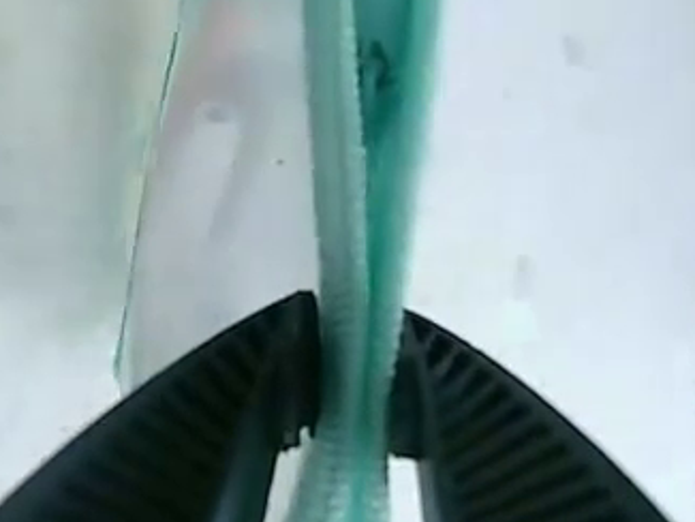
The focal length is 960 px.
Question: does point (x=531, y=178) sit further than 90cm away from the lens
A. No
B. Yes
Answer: A

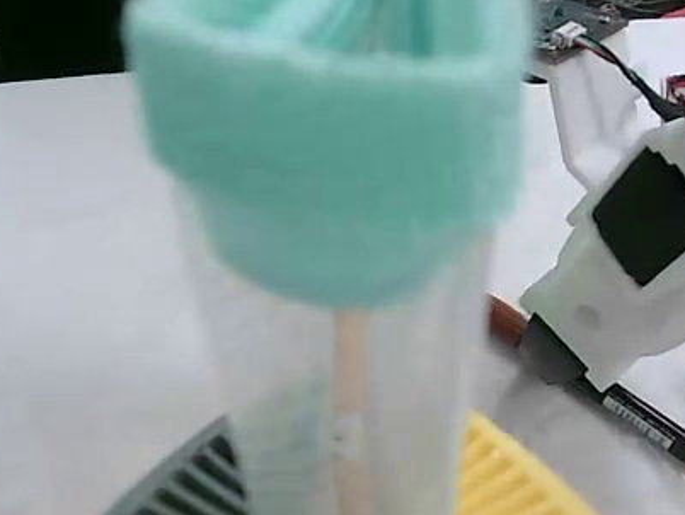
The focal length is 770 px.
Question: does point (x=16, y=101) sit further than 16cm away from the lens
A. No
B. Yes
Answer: B

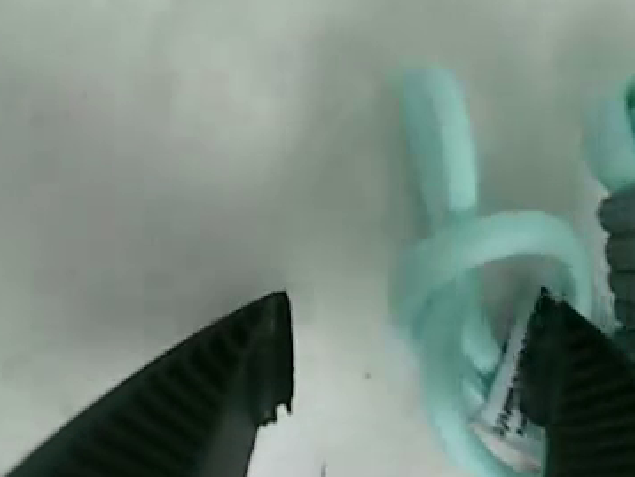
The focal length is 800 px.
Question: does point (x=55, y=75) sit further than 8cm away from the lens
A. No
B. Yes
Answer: B

